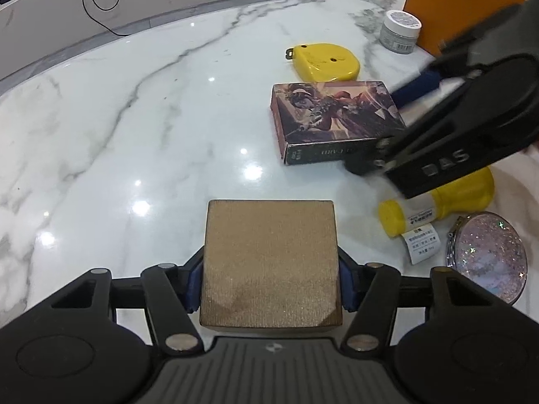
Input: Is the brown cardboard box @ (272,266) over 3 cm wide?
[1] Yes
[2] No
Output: 1
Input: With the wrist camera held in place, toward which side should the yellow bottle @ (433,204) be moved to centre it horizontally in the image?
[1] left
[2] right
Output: 1
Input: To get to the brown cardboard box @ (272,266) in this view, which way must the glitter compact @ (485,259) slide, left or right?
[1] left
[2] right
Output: 1
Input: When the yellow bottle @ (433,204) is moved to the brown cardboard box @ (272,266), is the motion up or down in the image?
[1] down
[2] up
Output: 1
